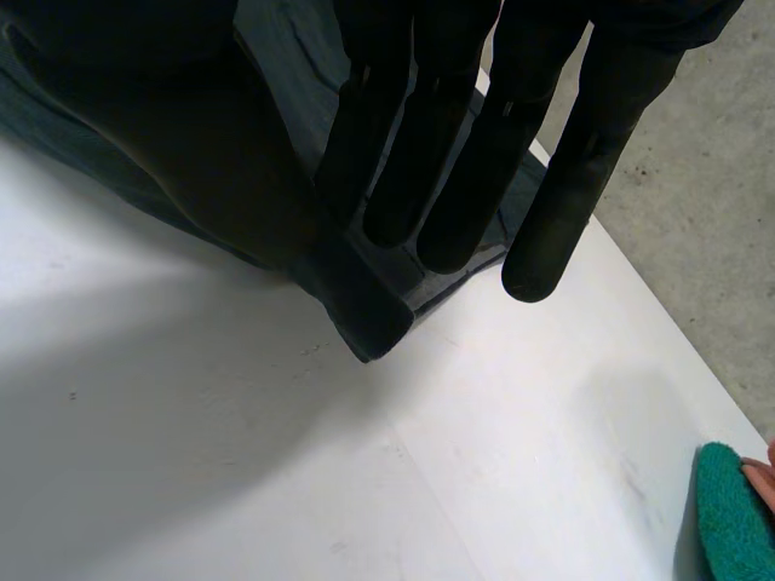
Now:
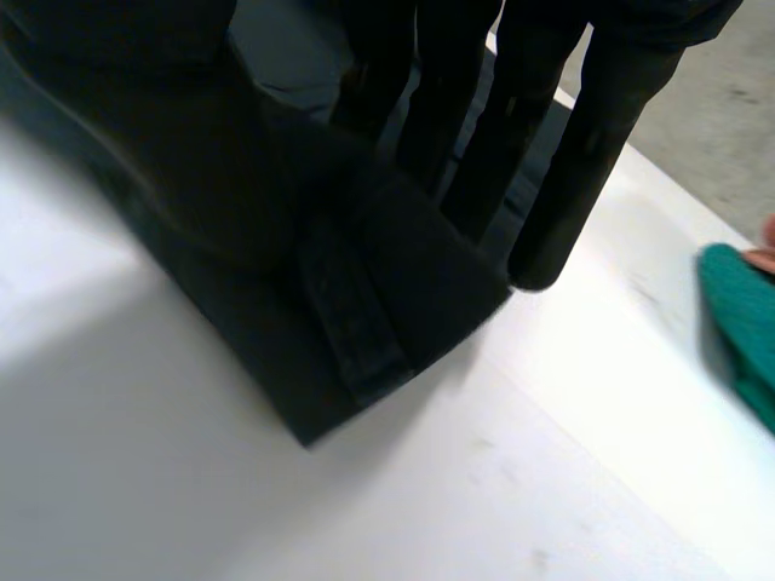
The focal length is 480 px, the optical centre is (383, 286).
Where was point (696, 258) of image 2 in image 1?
[697, 453]
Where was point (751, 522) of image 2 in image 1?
out of view
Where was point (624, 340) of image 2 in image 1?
[597, 539]
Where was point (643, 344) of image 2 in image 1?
[616, 547]
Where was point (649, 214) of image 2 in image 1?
[660, 392]
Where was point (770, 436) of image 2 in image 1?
out of view
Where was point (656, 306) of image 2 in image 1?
[641, 503]
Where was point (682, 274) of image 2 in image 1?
[677, 467]
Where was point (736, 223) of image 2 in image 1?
[752, 415]
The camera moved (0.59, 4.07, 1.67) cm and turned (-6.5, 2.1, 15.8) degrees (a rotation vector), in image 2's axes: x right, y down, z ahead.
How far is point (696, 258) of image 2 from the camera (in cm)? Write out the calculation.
Same point in image 1: (697, 453)
Lens distortion: small
Corrected for the turn = (697, 453) rotated by (6.5, -2.1, -15.8) degrees = (691, 307)
Parallax in y = 307 - 258 = 49 px
Pixels from centre = 307 - 286 = 21 px
Depth = (focal length · move down - pixels from centre · move ahead) / parallax = (480 · 4.07 - 21 · 1.67) / 49 = (1953.6 - 35.07) / 49 = 1918.53 / 49 = 39.2 cm
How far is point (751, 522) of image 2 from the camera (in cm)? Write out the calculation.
Same point in image 1: out of view, so can't triangulate
Depth ≈ 19.4 cm
